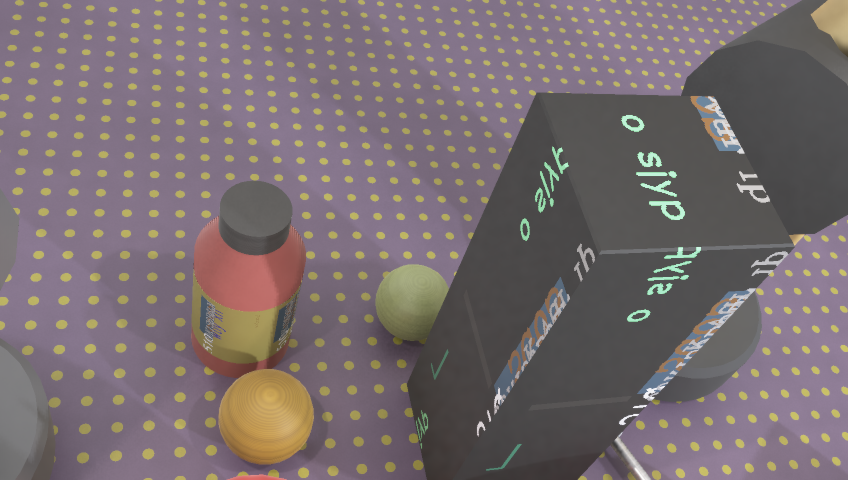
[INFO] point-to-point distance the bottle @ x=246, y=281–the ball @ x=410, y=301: 9.6 cm.
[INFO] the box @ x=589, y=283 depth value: 26.7 cm.
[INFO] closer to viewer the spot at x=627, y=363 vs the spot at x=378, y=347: The spot at x=627, y=363.
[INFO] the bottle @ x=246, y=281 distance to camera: 37.3 cm.
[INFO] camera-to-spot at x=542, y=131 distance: 28.7 cm.
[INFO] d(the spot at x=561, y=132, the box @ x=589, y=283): 5.0 cm.
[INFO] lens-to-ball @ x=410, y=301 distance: 43.8 cm.
